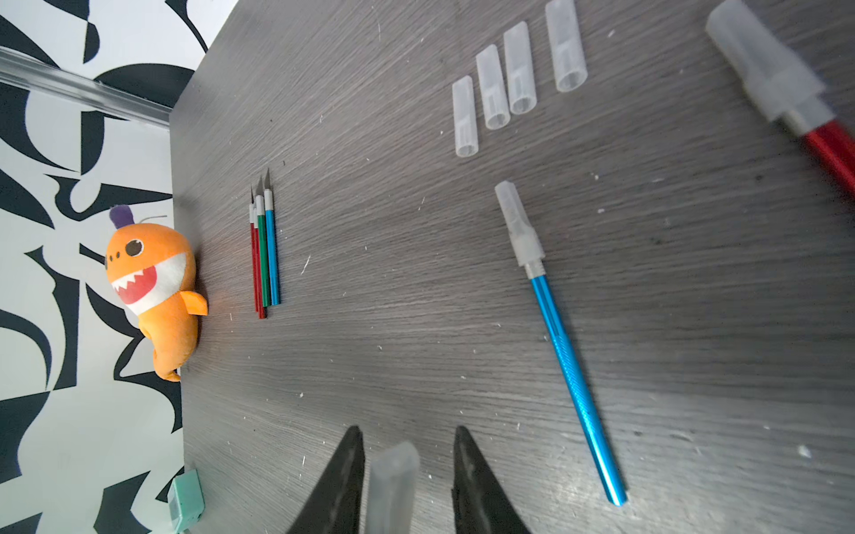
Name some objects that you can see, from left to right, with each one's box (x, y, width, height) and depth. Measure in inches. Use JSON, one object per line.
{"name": "orange shark plush toy", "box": [105, 205, 103, 176], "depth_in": 16.4}
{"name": "teal plastic object", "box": [167, 469, 37, 65], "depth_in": 18.1}

